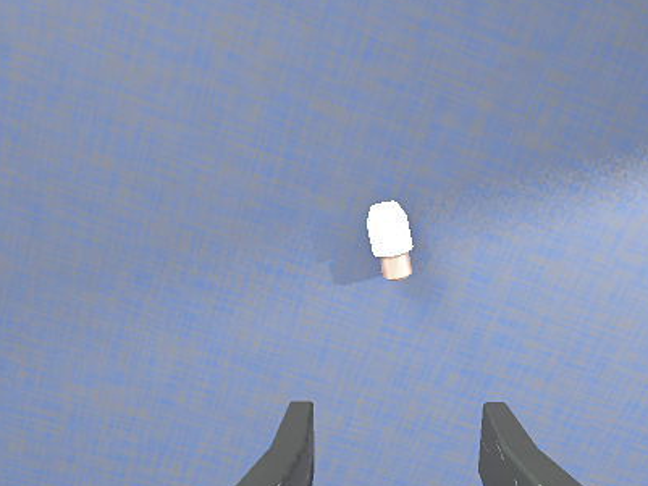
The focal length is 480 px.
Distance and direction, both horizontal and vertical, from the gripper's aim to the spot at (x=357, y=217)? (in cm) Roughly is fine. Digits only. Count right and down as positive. [-1, -3]
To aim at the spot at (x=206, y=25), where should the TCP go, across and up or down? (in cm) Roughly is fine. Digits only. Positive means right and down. [-8, -12]
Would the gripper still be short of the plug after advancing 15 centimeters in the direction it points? No.
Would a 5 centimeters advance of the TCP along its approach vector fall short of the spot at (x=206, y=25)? Yes.
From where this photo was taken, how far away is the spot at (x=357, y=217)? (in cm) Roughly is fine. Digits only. 23
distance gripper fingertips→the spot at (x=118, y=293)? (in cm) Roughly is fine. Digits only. 18
